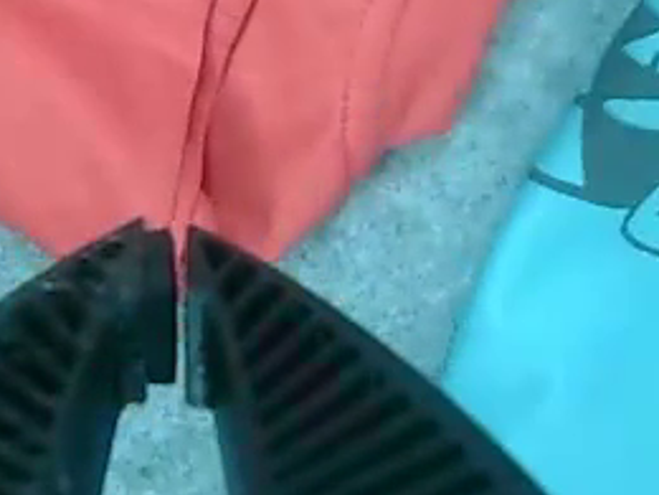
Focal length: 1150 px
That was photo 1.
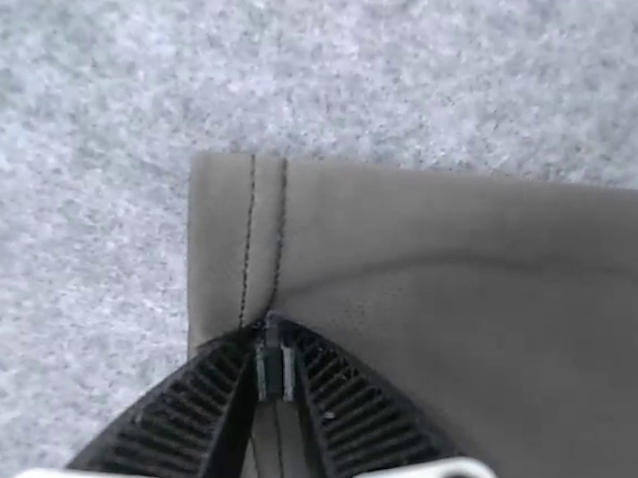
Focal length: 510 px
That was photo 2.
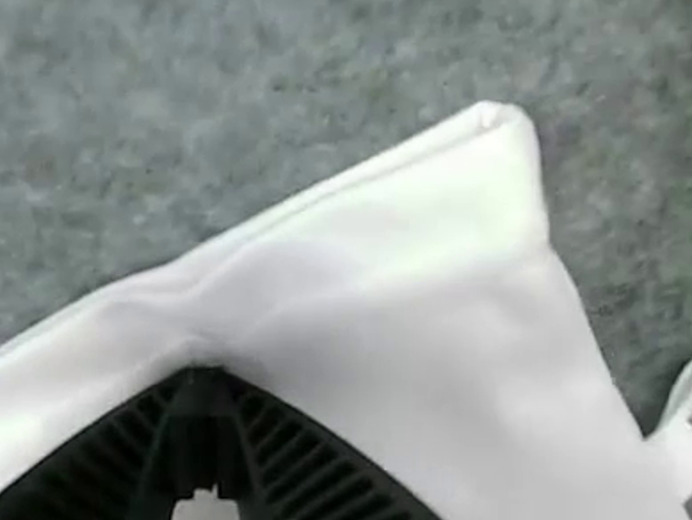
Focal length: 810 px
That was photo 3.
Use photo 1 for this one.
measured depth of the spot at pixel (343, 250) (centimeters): 26.8
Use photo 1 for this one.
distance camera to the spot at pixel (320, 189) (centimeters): 24.3
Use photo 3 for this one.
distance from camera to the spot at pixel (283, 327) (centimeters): 11.4
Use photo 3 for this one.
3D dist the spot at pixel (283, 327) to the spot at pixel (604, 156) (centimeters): 4.8
